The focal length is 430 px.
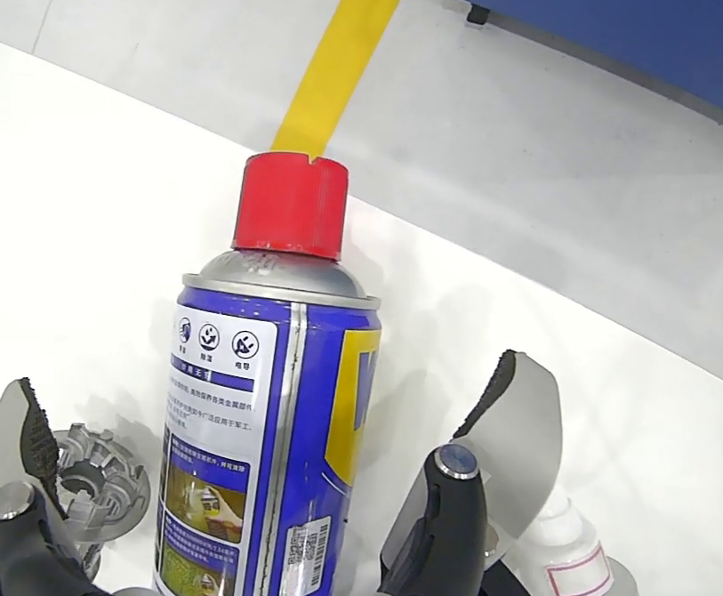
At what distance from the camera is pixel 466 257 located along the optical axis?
16.2cm

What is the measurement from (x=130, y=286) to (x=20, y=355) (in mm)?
67

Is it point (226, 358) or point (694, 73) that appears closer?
point (226, 358)

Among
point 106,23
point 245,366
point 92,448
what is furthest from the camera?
point 106,23

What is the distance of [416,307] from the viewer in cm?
16.3

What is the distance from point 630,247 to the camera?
0.894 m

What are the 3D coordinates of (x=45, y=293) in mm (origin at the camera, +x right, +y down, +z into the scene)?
(-141, -3, 166)

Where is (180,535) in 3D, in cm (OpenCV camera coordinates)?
(-4.9, 6.4, 10.2)

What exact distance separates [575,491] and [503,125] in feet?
2.756

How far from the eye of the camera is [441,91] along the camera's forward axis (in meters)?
0.884

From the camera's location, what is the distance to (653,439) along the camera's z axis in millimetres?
162

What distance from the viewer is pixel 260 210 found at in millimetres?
114

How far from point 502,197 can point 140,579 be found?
0.867m

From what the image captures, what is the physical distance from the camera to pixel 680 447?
162mm

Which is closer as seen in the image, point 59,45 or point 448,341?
point 448,341

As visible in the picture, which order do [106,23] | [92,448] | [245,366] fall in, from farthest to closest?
[106,23], [92,448], [245,366]

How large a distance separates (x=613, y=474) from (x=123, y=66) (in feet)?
3.542

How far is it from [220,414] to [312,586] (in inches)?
2.29

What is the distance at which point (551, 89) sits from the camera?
0.883 m

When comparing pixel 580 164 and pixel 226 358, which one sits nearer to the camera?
pixel 226 358

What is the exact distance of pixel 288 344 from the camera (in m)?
0.098

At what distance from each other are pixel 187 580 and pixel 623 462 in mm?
153

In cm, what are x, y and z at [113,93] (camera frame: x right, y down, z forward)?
(-10.1, -8.4, 16.4)
